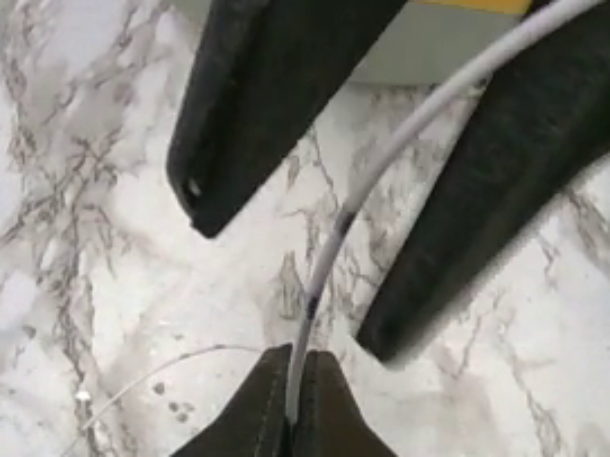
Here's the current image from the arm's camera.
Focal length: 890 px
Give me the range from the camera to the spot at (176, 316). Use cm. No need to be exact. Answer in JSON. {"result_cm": 46}
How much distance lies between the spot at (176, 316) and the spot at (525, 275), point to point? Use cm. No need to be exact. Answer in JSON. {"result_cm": 19}
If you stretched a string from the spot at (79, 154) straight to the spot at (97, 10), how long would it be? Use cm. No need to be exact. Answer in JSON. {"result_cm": 10}
